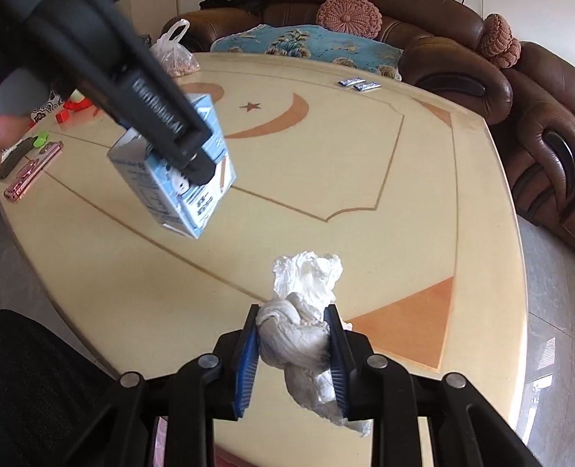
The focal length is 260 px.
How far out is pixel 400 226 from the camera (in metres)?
0.256

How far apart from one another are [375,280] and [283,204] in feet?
0.391

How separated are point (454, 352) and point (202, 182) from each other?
0.236m

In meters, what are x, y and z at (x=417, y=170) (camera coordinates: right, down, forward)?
(0.174, -0.086, 0.317)

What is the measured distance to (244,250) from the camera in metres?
0.233

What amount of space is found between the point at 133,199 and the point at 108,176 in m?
0.086

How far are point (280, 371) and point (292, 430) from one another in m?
0.045

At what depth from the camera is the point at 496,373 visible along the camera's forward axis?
0.155m

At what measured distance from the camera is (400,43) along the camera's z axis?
3.480 feet

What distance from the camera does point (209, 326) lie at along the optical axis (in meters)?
0.189

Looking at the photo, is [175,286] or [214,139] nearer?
[214,139]

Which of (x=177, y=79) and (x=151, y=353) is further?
(x=177, y=79)

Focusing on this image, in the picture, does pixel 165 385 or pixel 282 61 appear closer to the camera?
pixel 165 385

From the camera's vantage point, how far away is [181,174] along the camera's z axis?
0.141 meters

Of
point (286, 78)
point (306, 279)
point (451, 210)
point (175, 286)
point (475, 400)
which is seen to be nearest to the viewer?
point (475, 400)

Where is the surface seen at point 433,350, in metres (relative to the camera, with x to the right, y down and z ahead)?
(0.120, 0.094, 0.176)

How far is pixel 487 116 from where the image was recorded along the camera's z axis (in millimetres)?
737

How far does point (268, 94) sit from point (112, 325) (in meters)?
0.450

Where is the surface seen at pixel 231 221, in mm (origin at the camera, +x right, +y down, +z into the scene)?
(-55, -12, 253)

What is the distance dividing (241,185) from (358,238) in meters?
0.138

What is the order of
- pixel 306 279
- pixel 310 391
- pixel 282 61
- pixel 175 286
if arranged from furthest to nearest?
pixel 282 61, pixel 175 286, pixel 306 279, pixel 310 391

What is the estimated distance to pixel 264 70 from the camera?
0.553 meters

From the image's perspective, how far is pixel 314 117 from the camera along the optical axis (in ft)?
1.285
